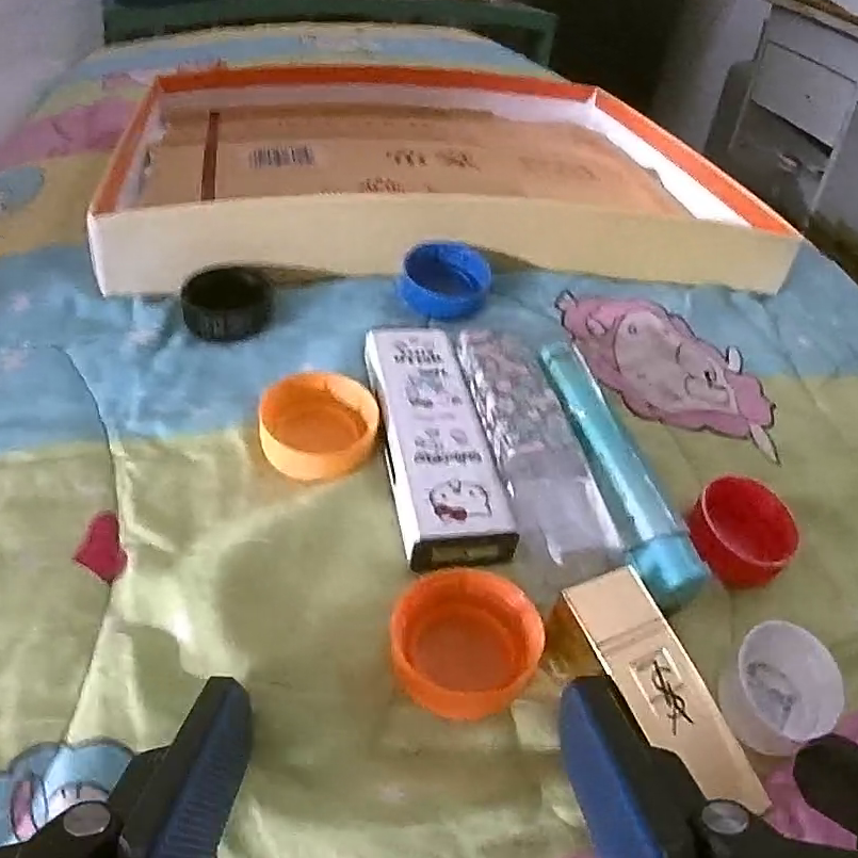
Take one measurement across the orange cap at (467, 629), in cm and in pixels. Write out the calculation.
Real span ≈ 3.1 cm
Endpoints: (467, 569), (467, 719)
Apparent span = 719 − 569 = 150 px
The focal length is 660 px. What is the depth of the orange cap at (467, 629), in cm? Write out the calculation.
Depth = focal length × real span ÷ apparent span = 660 × 3.1 ÷ 150 = 13.6 cm
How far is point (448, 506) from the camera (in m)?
0.150
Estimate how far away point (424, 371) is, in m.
0.179
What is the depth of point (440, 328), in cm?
21.1
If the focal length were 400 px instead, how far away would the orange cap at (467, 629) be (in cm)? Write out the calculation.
Depth = focal length × real span ÷ apparent span = 400 × 3.1 ÷ 150 = 8.3 cm
